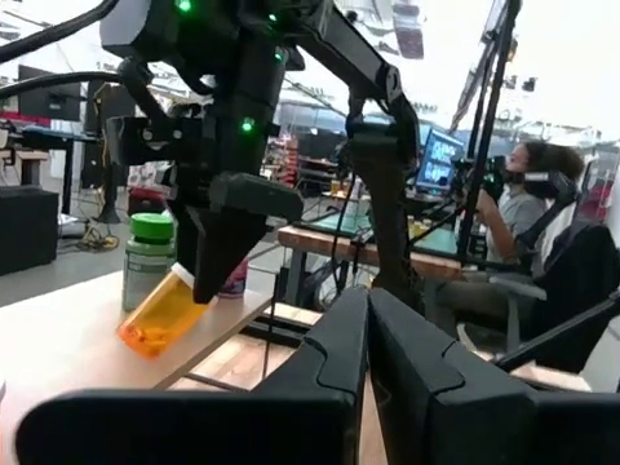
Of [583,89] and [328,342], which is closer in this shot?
[328,342]

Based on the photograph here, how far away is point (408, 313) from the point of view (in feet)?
0.28

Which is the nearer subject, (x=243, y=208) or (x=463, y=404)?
(x=463, y=404)

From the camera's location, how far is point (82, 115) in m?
3.98

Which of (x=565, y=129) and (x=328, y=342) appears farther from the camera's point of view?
(x=565, y=129)

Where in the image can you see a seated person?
(526, 194)

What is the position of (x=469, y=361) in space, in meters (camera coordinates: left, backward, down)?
(-0.025, -0.065, 0.021)

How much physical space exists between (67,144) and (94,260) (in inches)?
45.63

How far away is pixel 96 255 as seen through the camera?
11.476ft

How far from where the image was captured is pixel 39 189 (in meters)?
3.07

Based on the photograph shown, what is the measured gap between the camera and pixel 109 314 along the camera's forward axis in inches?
16.72

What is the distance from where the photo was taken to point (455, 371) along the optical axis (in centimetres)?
6.2

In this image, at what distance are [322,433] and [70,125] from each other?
178.22 inches

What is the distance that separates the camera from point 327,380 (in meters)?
0.06

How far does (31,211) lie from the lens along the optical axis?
2.93 m

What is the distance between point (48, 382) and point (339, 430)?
0.35 meters

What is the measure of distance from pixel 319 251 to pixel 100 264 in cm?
227.1

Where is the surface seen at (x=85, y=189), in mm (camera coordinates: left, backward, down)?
(2108, -4060, -408)
